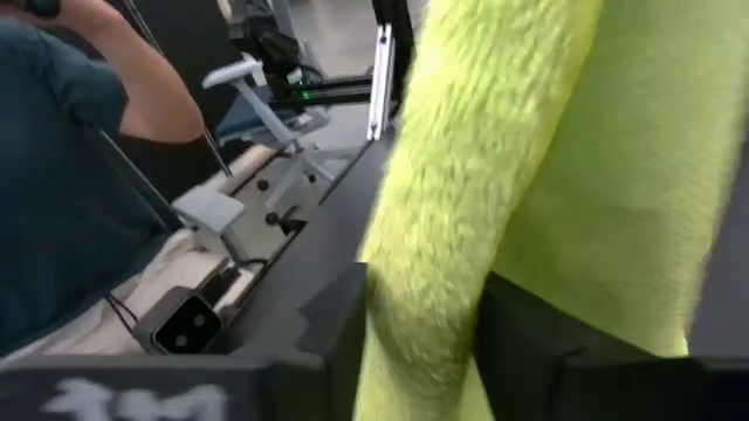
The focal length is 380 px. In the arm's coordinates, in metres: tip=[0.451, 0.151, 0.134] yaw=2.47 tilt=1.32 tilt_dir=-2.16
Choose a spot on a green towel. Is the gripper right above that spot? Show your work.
Green towel: at (557, 180)
Going straight down, the gripper lands at: (412, 277)
Error right in the image: about 0.043 m
Error up in the image: about 0.006 m
Image right, in the arm's axes = (cos(yaw), sin(yaw)) = (cos(2.47), sin(2.47)) = (-0.783, 0.622)
Image up, in the arm's axes = (-sin(yaw), cos(yaw)) = (-0.622, -0.783)
Move = error right * image right + error up * image up = 0.043 * (-0.783, 0.622) + 0.006 * (-0.622, -0.783) = (-0.037, 0.022) m
New position = tip + move = (0.451, 0.151) + (-0.037, 0.022) = (0.414, 0.173) m
Length of the move = sqrt((-0.037)^2 + 0.022^2) = 0.043 m
Lined up (within 0.02 m)? 0.043 >= 0.02, so no
